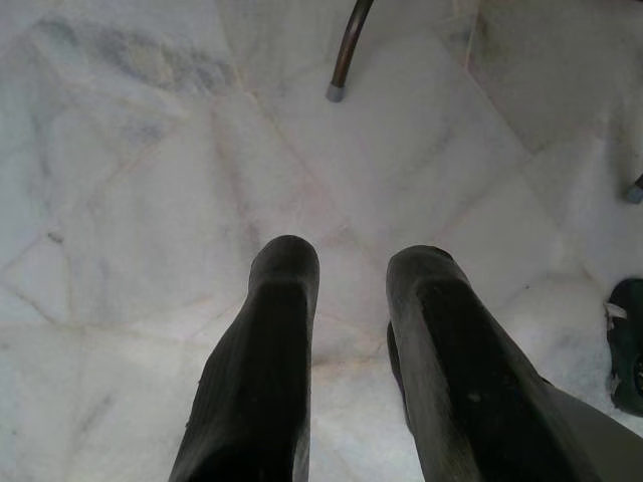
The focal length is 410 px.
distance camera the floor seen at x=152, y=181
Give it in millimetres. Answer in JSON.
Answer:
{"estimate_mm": 691}
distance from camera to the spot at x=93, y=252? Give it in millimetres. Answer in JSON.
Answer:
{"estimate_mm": 702}
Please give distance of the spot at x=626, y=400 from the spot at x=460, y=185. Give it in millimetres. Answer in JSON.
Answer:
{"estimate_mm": 392}
